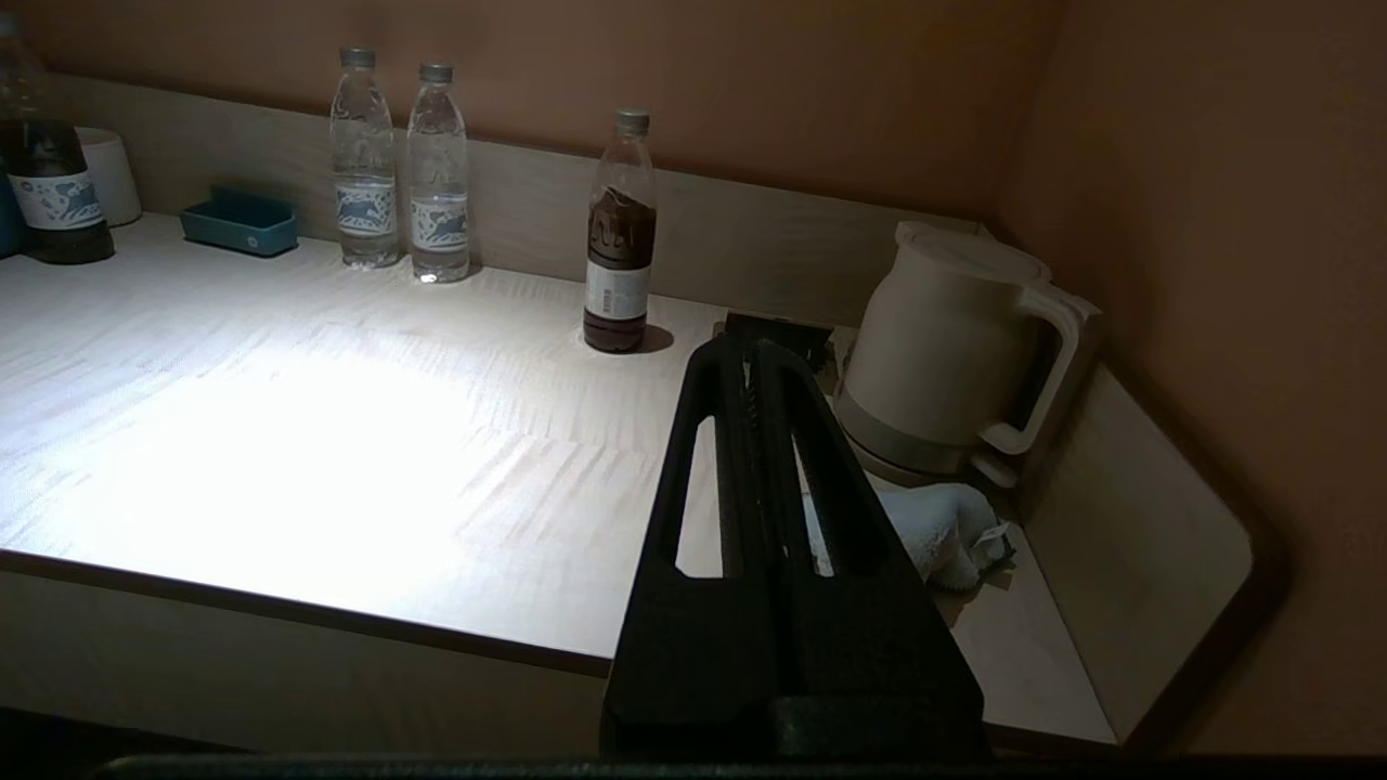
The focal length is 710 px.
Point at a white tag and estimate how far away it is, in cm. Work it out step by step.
Location: (619, 288)
Edge pixels: (586, 288), (646, 294)
Size in pixels = sqrt((646 - 586)^2 + (294 - 288)^2) = 60 px
Real size: about 5.9 cm
Distance = focal length * real size / size in pixels = 710 * 5.9 / 60 = 69.8 cm
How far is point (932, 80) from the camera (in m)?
0.71
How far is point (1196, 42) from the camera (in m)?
0.46
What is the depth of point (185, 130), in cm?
80.3
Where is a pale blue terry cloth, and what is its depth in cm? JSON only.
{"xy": [950, 532], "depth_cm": 43.9}
